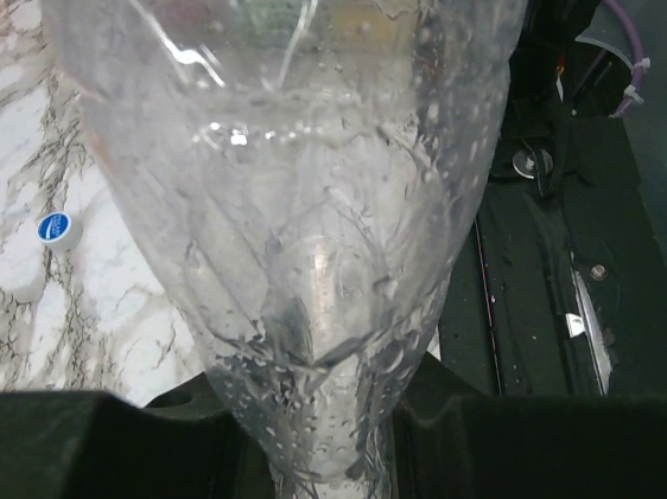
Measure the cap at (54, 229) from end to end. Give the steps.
Real size ≈ 3.1 cm
Edge pixels: (41, 223), (78, 241)
Apparent size = √((78 − 41)² + (241 − 223)²) = 41 px
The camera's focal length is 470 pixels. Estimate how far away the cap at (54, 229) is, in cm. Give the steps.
Distance from the camera = focal length × real size / apparent size = 470 × 3.1 / 41 = 35.5 cm
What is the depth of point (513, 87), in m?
0.37
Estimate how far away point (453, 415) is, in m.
0.04
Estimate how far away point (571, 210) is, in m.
0.35
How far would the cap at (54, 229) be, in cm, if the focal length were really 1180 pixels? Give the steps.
Distance from the camera = focal length × real size / apparent size = 1180 × 3.1 / 41 = 89.2 cm
